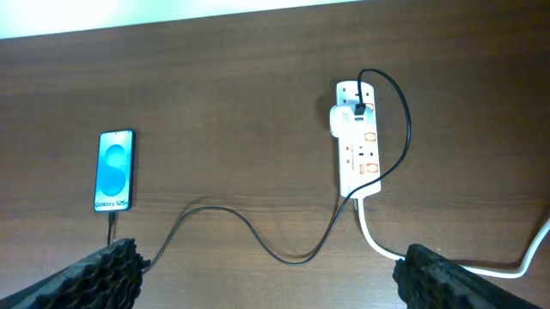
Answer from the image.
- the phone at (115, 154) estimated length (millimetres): 156
